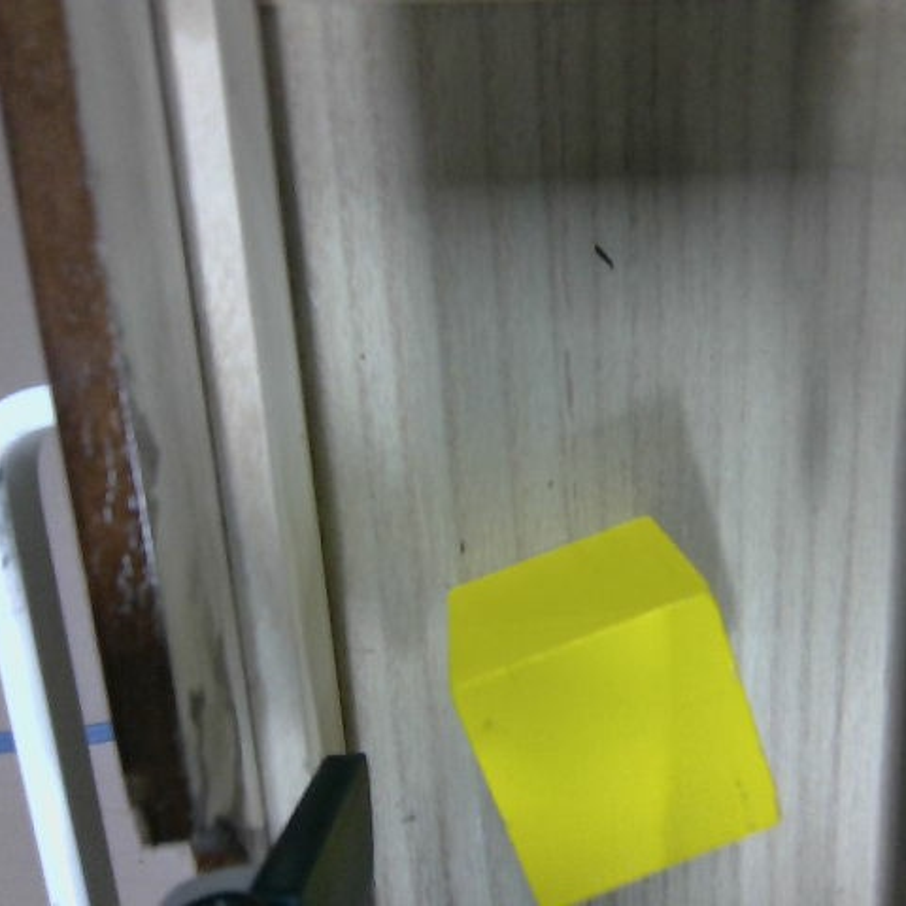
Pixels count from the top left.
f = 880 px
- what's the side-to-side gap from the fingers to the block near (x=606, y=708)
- left: 0.2 in
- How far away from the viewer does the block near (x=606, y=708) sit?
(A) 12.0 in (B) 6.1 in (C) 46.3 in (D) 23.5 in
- (B)
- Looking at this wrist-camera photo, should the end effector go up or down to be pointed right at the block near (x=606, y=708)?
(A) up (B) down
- (A)
